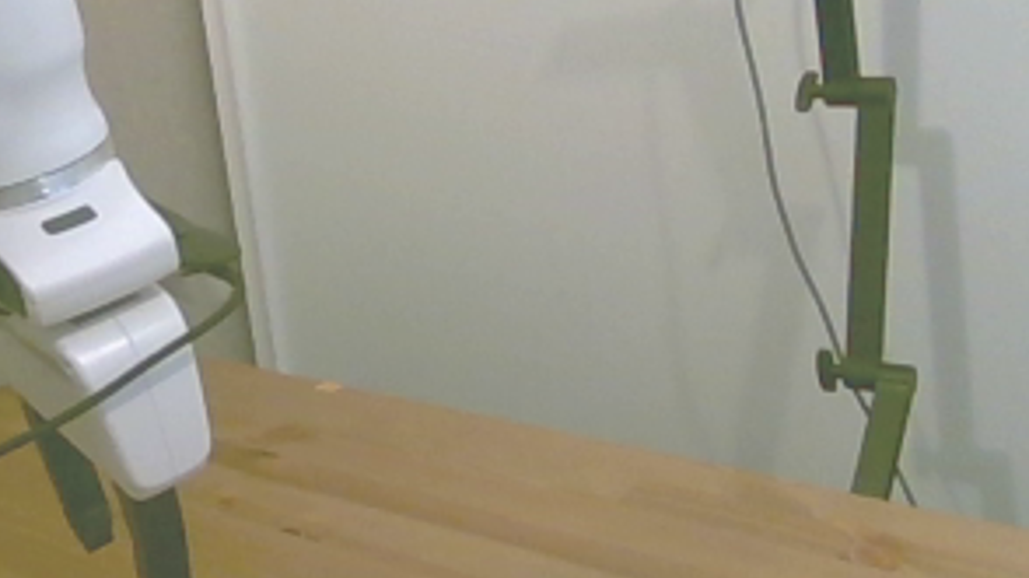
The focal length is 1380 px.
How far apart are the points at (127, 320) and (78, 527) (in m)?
0.20
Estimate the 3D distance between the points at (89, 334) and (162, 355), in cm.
3.1
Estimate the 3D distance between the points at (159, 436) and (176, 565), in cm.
10.4
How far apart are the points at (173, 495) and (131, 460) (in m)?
0.07
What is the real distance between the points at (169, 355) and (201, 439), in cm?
3.9
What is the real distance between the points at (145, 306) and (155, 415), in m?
0.04
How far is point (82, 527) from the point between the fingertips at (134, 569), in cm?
4.2
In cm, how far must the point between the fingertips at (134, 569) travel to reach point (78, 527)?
4.3
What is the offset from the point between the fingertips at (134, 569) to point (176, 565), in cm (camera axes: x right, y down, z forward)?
2.5, -1.5, -5.0
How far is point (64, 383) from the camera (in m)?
0.58
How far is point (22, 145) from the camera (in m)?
0.55
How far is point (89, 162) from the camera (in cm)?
57.2
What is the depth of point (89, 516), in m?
0.70
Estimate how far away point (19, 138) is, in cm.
55.2
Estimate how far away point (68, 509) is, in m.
0.69
